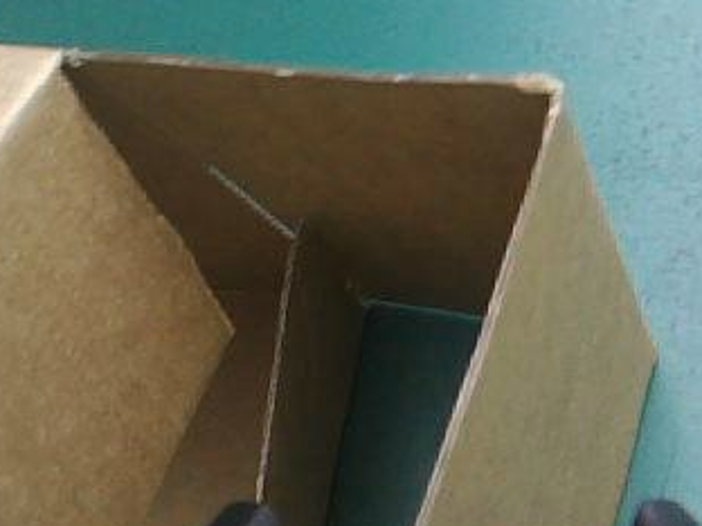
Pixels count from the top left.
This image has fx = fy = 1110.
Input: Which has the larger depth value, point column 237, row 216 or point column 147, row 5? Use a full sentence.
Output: In terms of distance to the camera, between point column 237, row 216 and point column 147, row 5 the larger belongs to point column 147, row 5.
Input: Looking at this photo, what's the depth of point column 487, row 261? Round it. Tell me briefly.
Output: The camera depth at point column 487, row 261 is 32 centimeters.
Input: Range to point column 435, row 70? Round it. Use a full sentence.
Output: The photo places point column 435, row 70 at a depth of 43 centimeters.
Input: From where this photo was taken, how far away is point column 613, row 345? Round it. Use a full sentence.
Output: The z-distance from the camera to point column 613, row 345 is 30 centimeters.
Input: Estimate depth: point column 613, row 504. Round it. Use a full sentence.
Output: Relative to the camera, point column 613, row 504 sits at a depth of 33 centimeters.
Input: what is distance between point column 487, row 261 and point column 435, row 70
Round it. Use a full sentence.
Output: Measured point to point, point column 487, row 261 and point column 435, row 70 are 13 centimeters apart.
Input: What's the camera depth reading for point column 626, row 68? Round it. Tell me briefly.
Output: The depth of point column 626, row 68 is 40 centimeters.
